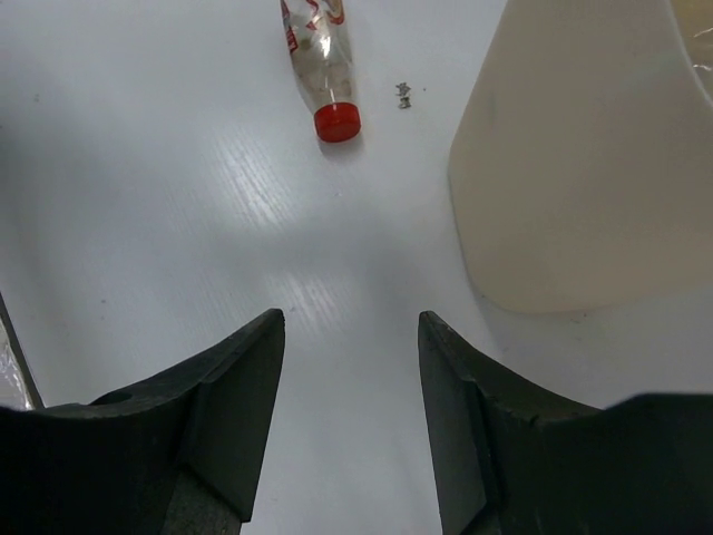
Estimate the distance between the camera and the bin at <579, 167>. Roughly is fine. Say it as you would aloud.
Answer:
Eighteen centimetres
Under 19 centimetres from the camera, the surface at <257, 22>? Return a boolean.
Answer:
False
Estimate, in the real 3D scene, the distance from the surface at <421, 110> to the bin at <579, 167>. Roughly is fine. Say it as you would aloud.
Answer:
Twenty-six centimetres
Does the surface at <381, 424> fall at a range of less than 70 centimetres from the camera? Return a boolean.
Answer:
True
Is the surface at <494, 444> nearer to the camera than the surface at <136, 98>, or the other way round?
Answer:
The surface at <494, 444>
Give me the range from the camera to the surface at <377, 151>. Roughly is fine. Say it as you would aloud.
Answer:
Forty centimetres
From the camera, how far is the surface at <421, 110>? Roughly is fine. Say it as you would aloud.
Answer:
Forty-two centimetres
